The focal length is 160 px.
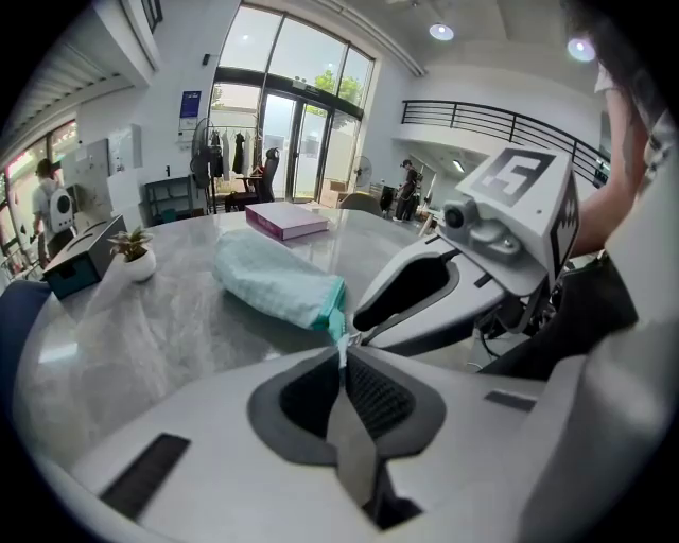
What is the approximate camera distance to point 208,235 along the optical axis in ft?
1.03

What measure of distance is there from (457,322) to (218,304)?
0.829ft

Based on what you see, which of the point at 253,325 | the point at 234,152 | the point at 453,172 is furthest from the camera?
the point at 453,172

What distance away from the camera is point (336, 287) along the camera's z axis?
0.21 meters

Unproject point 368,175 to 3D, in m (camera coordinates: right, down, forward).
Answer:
(0.753, -2.471, 3.827)

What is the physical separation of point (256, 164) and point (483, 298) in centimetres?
340.9

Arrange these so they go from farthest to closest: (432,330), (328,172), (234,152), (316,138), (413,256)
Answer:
(328,172)
(316,138)
(234,152)
(413,256)
(432,330)

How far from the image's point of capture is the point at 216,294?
0.628ft

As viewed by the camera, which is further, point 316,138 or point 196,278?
point 316,138

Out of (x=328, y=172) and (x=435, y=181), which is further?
(x=435, y=181)

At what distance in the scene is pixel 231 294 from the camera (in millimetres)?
198

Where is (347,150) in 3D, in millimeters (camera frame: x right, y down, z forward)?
(185, -3014, 3487)

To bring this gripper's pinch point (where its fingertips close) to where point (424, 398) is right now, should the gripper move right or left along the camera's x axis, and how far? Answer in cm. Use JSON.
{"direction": "right", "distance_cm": 2.2}

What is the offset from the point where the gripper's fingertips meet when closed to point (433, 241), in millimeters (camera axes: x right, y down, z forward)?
(79, -79, 26)

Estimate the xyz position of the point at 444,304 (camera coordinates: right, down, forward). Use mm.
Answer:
(67, 23, 91)

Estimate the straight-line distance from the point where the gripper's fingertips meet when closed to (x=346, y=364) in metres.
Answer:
0.02

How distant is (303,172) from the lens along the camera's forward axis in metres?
3.28

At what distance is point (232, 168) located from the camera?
2.09 m

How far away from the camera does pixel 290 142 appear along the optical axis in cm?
273.4

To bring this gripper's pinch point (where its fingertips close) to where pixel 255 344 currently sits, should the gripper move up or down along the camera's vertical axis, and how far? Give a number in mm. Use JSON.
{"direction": "down", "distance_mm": 29}

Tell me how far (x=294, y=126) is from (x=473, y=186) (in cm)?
393.5

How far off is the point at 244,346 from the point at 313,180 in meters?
4.07

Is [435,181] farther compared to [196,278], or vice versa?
[435,181]

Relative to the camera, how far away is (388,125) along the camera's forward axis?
3.38m

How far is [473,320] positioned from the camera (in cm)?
7.9

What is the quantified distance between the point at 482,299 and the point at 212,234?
479 mm

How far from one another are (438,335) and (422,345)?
0.01 metres
